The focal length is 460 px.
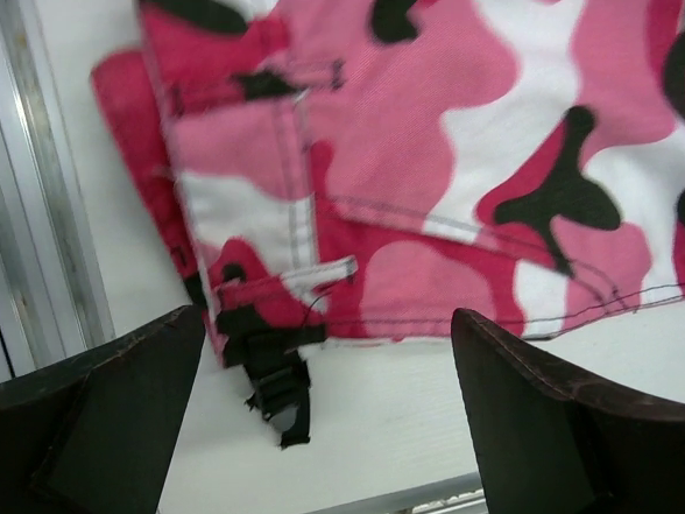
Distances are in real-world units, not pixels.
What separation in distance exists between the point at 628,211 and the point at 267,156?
179mm

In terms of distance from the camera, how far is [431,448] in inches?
10.27

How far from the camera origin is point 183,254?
7.21 inches

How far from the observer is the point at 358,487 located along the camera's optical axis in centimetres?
25.7

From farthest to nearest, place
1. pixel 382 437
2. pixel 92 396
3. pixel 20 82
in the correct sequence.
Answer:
pixel 382 437 > pixel 20 82 > pixel 92 396

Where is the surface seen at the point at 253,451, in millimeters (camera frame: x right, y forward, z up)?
(-47, 238, -103)

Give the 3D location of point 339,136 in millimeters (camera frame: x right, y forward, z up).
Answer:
(-1, 178, 46)

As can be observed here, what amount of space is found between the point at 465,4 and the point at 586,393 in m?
0.159

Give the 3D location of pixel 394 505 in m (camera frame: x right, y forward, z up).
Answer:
(0.031, 0.266, -0.147)

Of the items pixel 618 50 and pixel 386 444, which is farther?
pixel 386 444

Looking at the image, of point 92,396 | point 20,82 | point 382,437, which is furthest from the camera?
point 382,437

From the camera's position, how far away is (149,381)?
0.110 m

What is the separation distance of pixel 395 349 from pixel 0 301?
0.609ft

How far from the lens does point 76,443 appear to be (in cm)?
8.1

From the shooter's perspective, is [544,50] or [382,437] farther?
[382,437]

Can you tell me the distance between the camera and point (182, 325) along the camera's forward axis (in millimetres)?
132

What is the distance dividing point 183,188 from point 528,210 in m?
0.150

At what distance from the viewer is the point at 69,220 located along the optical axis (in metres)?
0.196

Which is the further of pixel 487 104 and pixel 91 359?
pixel 487 104

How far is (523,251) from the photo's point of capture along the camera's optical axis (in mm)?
214

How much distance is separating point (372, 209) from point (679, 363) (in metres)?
0.238

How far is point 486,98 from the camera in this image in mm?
186

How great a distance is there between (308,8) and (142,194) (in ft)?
0.295
